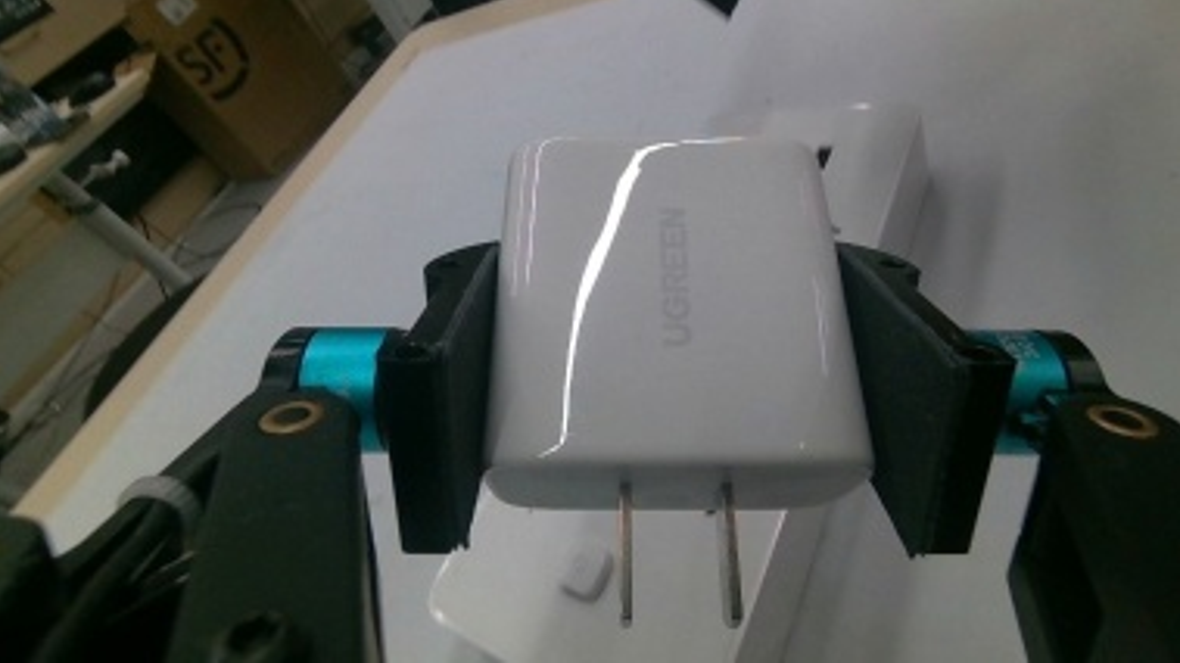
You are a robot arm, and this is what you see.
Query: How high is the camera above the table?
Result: 18.7 cm
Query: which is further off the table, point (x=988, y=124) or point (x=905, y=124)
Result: point (x=905, y=124)
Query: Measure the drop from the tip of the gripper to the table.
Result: 10.5 cm
